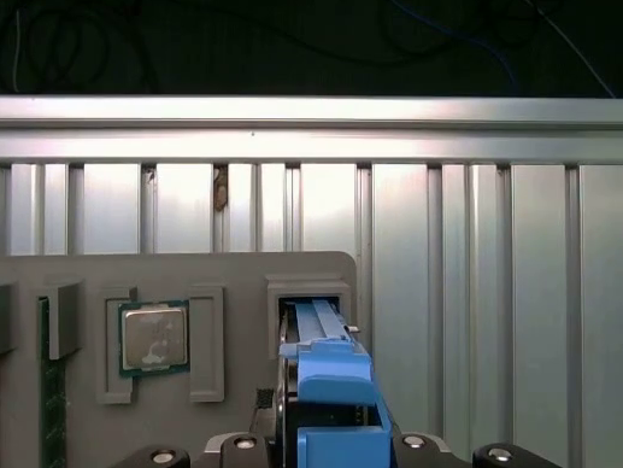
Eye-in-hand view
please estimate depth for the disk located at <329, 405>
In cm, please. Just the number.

11.6

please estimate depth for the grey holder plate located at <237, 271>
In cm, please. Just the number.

25.4

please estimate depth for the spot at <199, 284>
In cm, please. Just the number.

25.1

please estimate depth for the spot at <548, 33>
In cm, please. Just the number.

114.5

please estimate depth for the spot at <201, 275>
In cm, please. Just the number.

25.2

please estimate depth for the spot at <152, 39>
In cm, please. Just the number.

108.8

